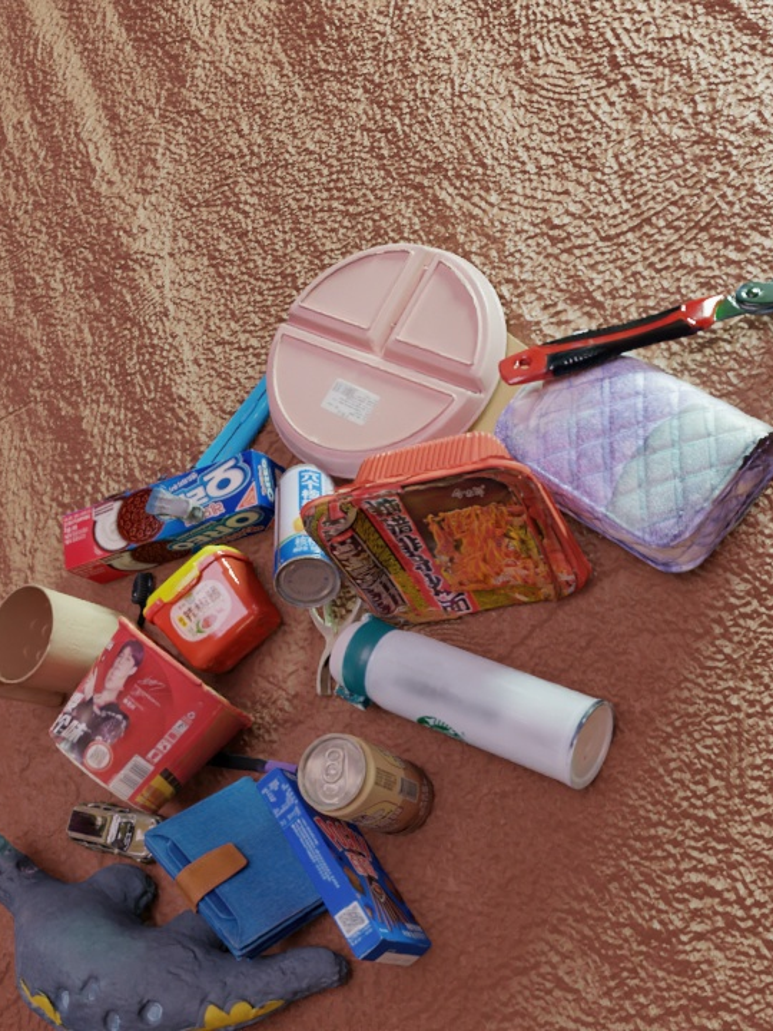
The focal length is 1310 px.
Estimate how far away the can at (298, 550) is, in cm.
108.0
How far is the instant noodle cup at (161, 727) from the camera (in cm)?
105.1
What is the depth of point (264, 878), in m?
0.987
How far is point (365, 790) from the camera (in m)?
0.940
